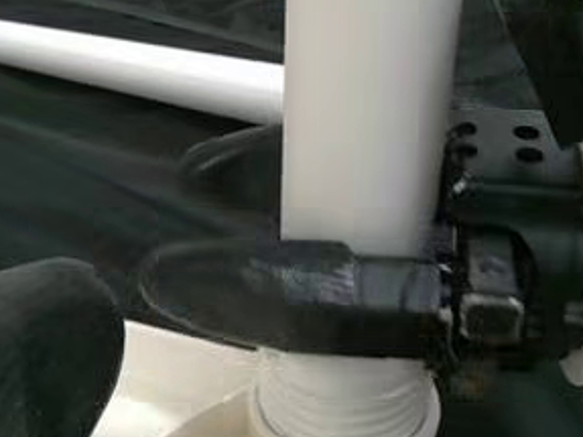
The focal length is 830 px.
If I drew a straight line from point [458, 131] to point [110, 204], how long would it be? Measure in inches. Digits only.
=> 7.5
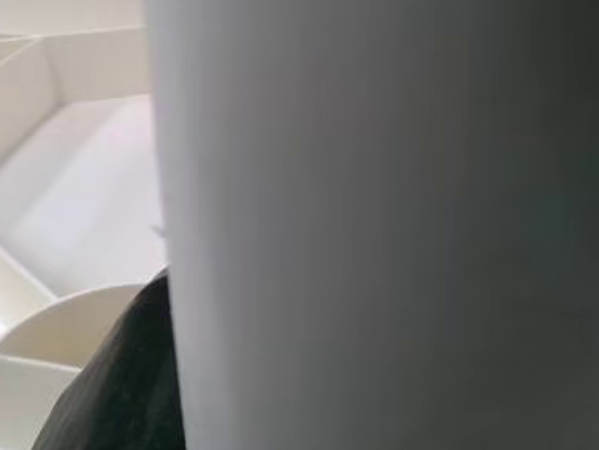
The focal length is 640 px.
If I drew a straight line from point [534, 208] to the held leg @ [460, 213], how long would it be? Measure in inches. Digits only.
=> 0.2
